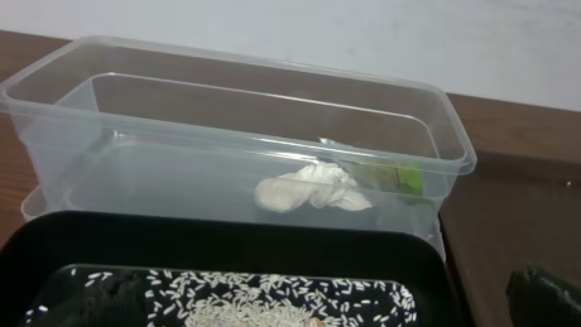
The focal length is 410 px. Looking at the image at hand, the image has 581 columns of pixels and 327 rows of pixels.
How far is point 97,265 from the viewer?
28.4 cm

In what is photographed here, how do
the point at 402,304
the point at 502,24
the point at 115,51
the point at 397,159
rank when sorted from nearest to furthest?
1. the point at 397,159
2. the point at 402,304
3. the point at 115,51
4. the point at 502,24

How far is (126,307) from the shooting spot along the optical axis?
92 mm

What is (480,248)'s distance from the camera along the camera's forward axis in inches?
13.03

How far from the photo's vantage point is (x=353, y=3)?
53.2 centimetres

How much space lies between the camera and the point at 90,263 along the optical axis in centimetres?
28.4

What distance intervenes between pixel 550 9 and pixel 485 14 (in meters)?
0.085

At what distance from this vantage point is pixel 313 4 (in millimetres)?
539

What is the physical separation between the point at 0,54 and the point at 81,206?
0.359 metres

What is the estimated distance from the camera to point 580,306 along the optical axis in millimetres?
67

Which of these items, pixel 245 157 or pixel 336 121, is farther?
pixel 336 121

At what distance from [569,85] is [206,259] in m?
0.567

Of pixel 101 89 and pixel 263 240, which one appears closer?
pixel 263 240

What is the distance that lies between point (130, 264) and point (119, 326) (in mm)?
210

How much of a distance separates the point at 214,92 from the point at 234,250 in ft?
0.520

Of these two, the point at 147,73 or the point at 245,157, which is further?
the point at 147,73

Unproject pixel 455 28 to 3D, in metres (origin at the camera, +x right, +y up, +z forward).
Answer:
(0.225, 0.185, 0.535)

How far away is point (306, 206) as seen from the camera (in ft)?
0.929

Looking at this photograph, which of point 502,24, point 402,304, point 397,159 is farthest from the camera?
point 502,24

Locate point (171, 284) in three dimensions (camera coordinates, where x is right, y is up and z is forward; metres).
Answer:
(-0.077, -0.079, 0.278)

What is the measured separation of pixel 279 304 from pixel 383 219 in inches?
3.54

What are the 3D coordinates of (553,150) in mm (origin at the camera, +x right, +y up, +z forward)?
(324, 15, 477)

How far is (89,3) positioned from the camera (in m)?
0.573
